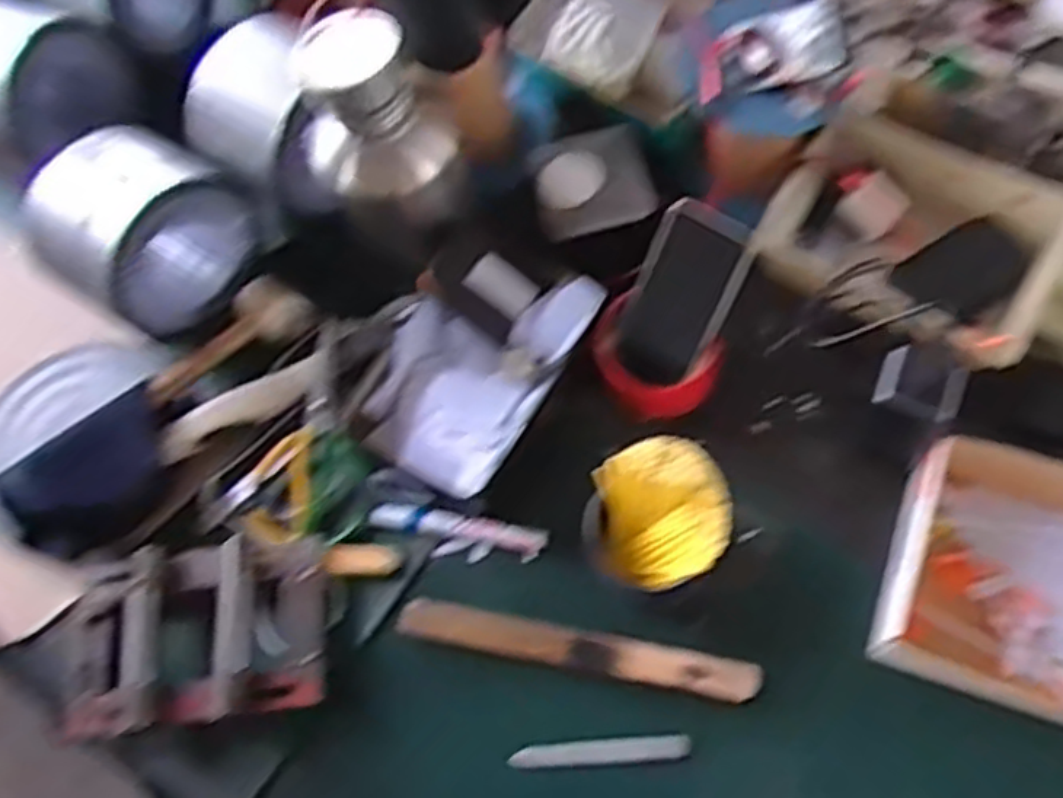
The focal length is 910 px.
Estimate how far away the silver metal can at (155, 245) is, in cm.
78.3
